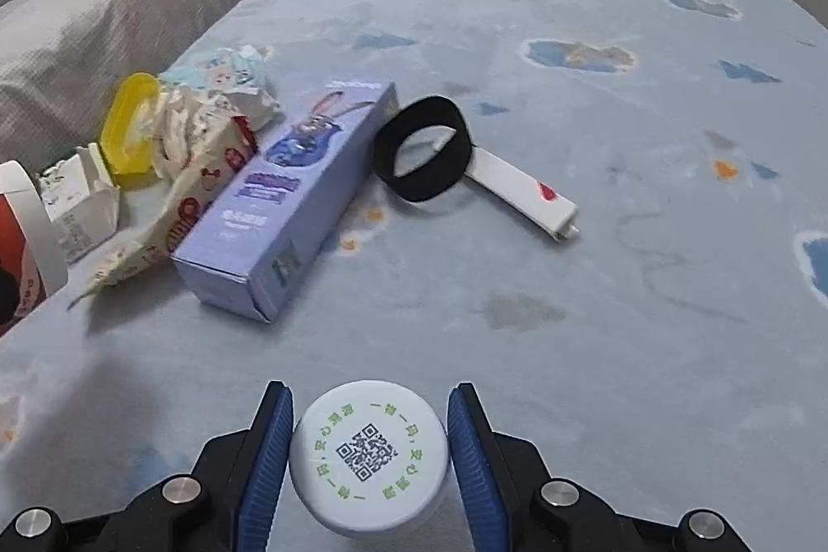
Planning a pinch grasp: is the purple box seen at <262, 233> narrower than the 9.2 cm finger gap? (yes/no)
Yes
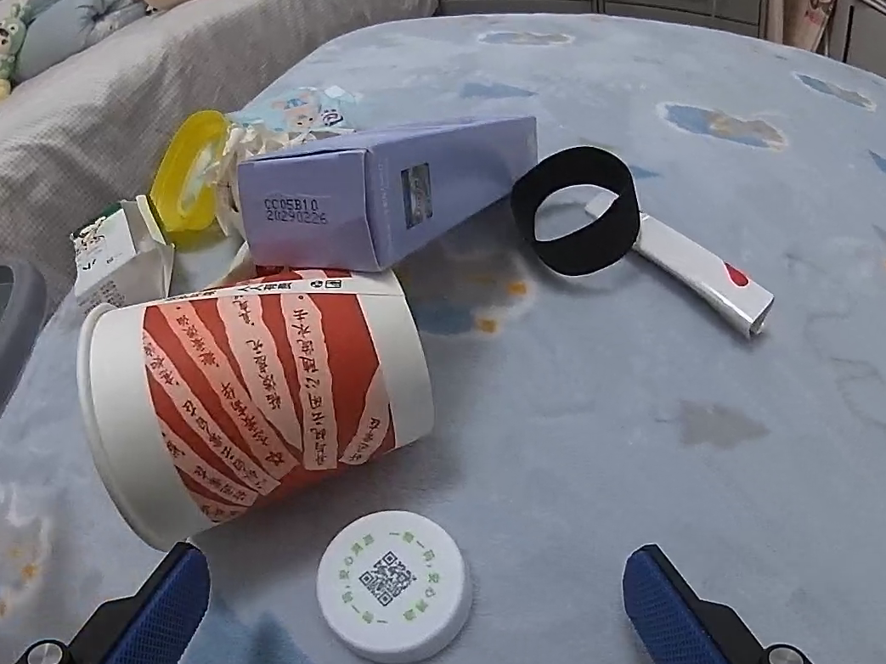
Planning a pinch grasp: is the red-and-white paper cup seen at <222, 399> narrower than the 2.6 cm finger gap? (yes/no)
No
